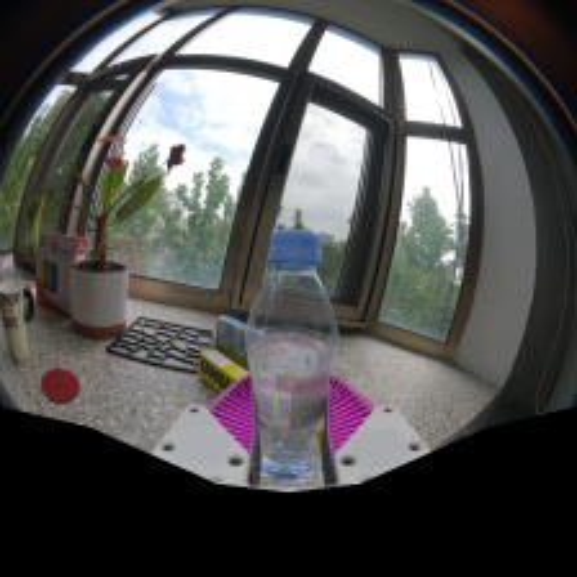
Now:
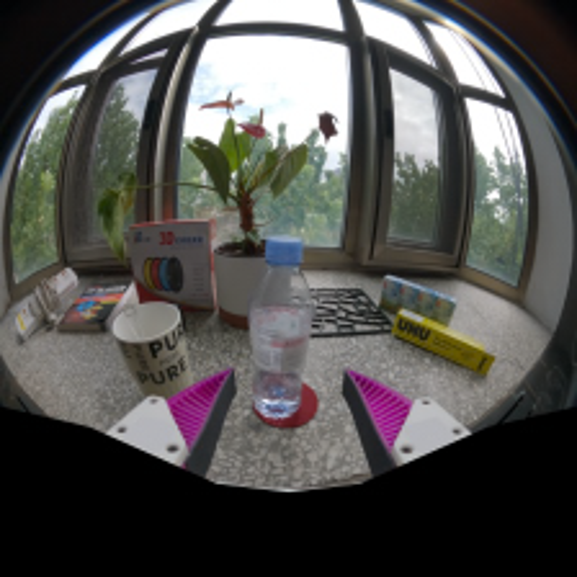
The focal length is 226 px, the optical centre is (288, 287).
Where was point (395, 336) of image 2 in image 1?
[200, 379]
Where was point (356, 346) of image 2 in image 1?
[148, 375]
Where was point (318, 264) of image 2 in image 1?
[191, 303]
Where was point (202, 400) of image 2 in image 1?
on the gripper
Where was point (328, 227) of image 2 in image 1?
[207, 268]
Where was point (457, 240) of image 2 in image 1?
[362, 292]
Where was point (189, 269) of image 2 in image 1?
[61, 276]
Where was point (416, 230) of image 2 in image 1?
hidden
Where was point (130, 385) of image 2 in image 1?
out of view
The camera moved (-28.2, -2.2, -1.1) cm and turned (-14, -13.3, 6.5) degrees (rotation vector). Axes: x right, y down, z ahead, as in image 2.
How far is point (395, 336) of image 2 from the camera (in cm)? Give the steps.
In image 1: (200, 379)
Lens distortion: too large to triangulate
Depth by eye ≈ 44.1 cm
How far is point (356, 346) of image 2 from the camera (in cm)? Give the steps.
In image 1: (148, 375)
Lens distortion: too large to triangulate
Depth by eye ≈ 40.9 cm
